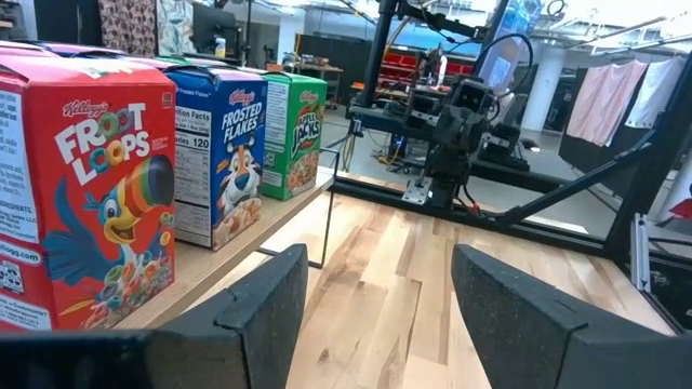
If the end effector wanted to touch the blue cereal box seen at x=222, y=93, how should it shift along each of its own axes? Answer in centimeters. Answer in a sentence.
In the gripper's own frame, the offset from the fingertips to the blue cereal box seen at x=222, y=93 is 9.1 cm to the left, 4.2 cm up and 13.4 cm forward.
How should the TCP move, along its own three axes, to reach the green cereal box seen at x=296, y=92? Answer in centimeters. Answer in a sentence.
The TCP reaches the green cereal box seen at x=296, y=92 after a tool-frame translation of 6.1 cm to the left, 3.6 cm up and 25.0 cm forward.
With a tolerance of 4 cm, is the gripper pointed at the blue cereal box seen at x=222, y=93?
No
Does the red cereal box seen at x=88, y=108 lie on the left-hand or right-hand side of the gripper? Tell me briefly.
Left, I think.
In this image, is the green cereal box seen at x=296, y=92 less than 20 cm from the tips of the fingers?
No
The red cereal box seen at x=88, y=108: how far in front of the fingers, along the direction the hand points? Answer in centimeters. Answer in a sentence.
The red cereal box seen at x=88, y=108 is 4.1 cm ahead.
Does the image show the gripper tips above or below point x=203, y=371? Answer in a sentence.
In the image, the gripper tips are above point x=203, y=371.
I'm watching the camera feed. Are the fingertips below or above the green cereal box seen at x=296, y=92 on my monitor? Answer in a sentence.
The fingertips appear below the green cereal box seen at x=296, y=92 in the photo.
